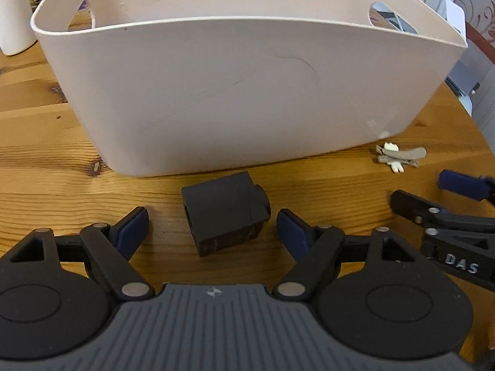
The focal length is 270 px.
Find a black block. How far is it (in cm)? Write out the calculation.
Location: (224, 215)
Edges: (188, 223), (268, 198)
Apparent size = √((268 - 188)² + (223 - 198)²) = 84 px
Real size ≈ 4.4 cm
Depth = focal length × real size / apparent size = 270 × 4.4 / 84 = 14.1 cm
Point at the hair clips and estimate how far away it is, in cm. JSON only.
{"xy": [398, 156], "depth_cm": 18.6}
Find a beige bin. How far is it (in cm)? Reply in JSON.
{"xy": [231, 87], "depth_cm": 10.8}
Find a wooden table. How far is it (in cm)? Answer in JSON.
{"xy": [11, 144], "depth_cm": 18.7}
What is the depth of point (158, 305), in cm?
5.3
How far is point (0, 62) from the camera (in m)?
0.27
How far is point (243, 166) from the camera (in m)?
0.18
